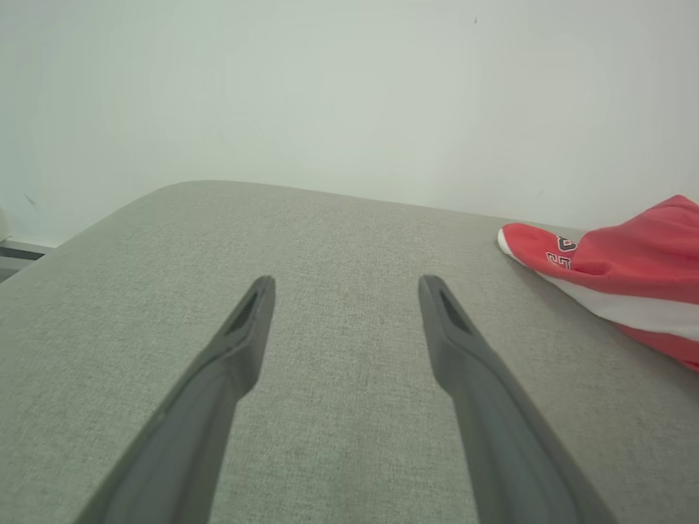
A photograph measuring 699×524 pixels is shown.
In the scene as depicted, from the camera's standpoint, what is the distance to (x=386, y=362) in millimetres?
234

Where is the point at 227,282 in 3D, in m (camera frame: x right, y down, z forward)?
(-0.101, 0.017, 0.289)

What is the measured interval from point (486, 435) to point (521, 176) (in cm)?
65.2

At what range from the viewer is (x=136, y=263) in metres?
0.309

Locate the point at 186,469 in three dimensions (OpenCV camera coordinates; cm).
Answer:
(-2.8, 3.6, 5.8)

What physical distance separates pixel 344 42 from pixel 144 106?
37.1cm

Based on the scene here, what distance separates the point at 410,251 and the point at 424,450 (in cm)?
20.1

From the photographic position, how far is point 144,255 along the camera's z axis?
1.056 feet

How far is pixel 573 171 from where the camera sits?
2.021 feet

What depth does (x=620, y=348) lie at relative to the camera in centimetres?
26.5

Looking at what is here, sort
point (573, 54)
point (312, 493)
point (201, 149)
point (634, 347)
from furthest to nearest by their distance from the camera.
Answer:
point (201, 149), point (573, 54), point (634, 347), point (312, 493)

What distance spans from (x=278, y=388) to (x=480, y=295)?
187mm

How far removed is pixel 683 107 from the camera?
0.556 meters

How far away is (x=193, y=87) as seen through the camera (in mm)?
607

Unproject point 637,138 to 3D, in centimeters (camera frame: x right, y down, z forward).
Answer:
(47.6, -20.5, 58.3)

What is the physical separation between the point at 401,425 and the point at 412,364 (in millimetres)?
44

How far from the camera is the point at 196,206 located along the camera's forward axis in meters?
0.422

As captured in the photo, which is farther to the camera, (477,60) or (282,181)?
(282,181)

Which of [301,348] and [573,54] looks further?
[573,54]

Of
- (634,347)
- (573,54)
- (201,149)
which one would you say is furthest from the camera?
(201,149)

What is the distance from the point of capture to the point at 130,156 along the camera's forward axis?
670 mm

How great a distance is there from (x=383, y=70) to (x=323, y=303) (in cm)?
45.7
